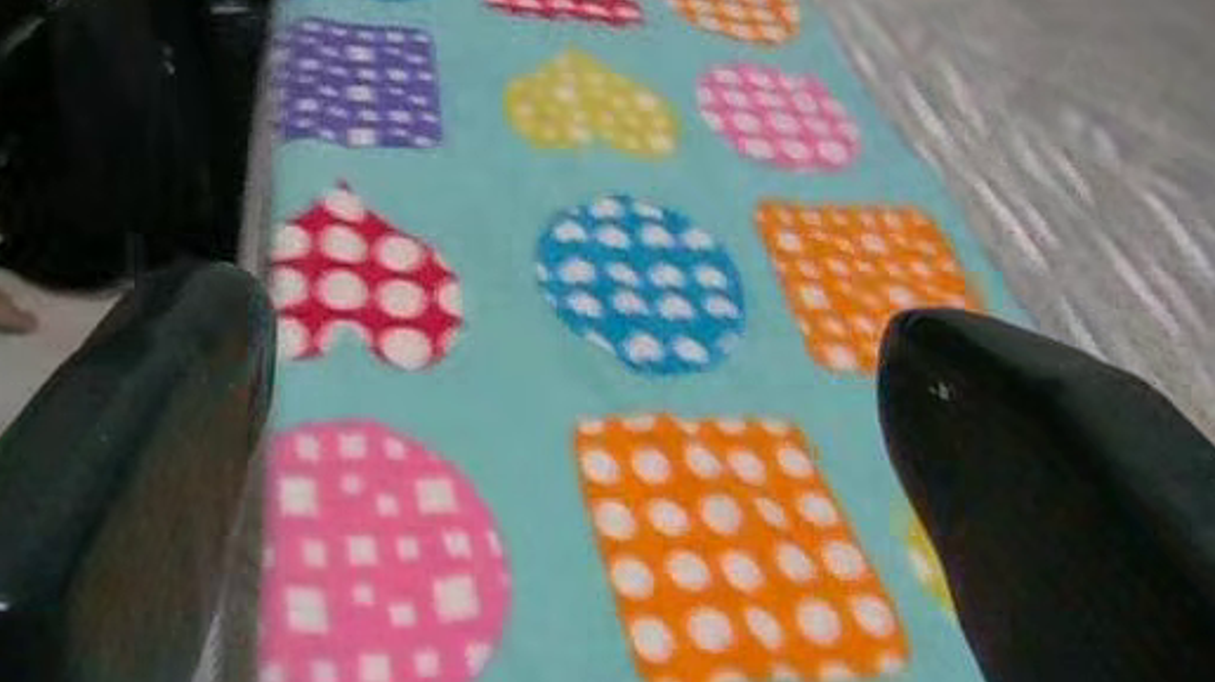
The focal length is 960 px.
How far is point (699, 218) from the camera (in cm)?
62.6
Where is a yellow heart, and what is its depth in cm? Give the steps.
Pixel: (572, 105)
Endpoints: (505, 94), (672, 109)
Size in pixels = √((672 − 505)² + (109 − 94)²) = 168 px
Physical size ≈ 12.5 cm
Depth = focal length × physical size ÷ size in pixels = 960 × 12.5 ÷ 168 = 71.4 cm
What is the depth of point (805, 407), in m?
0.530
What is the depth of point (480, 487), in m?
0.455
